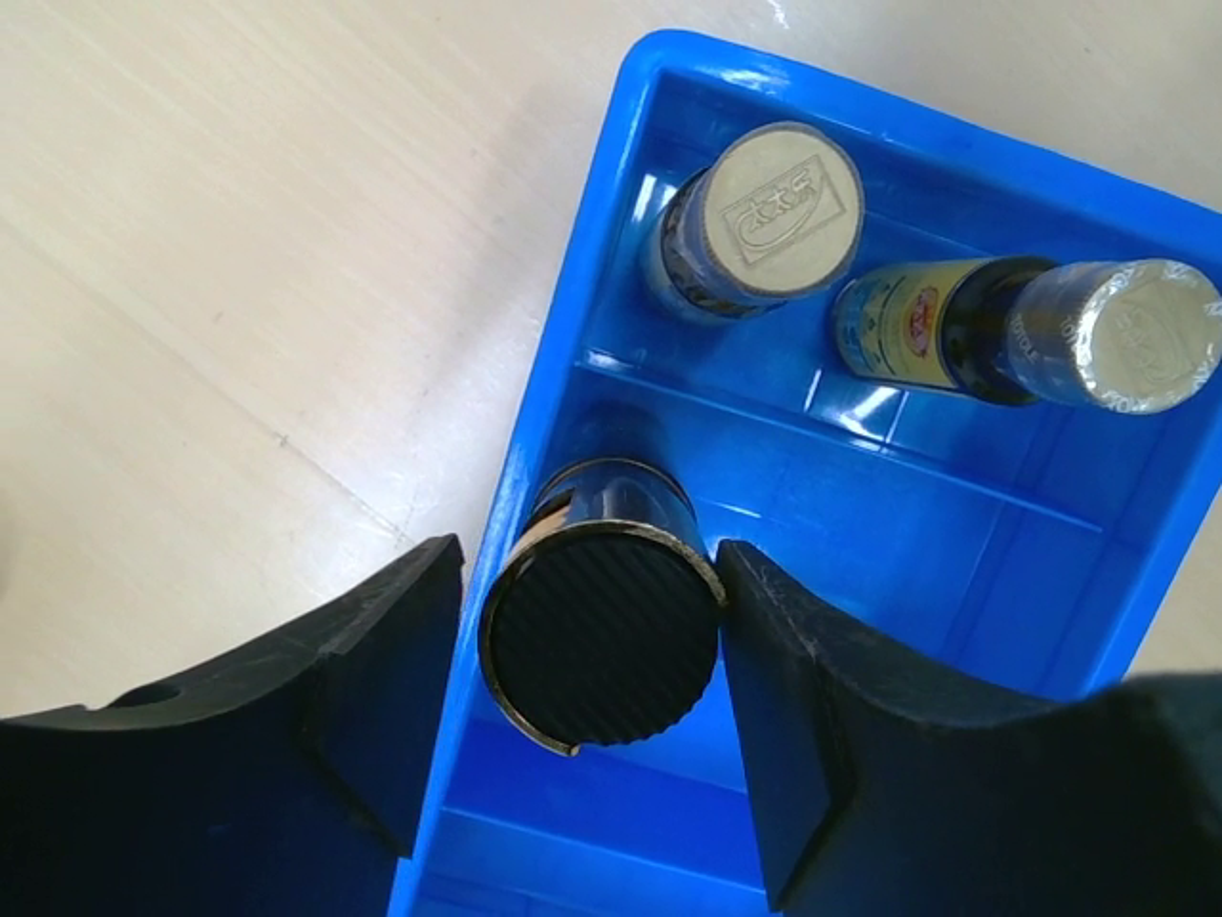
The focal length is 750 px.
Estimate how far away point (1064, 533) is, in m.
0.25
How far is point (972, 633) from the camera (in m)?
0.29
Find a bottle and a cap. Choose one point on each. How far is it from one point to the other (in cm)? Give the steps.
Bottle: pixel (760, 228), depth ≈ 12.7 cm
Cap: pixel (1114, 335), depth ≈ 13.3 cm
Difference in the image plane ≈ 6.7 cm
Depth difference = 13.3 - 12.7 = 0.6 cm
Distance = √(difference in the image plane² + depth difference²) = √(6.7² + 0.6²) = 6.7 cm
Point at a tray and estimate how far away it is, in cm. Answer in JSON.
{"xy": [1012, 539], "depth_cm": 28.3}
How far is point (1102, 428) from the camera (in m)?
0.25
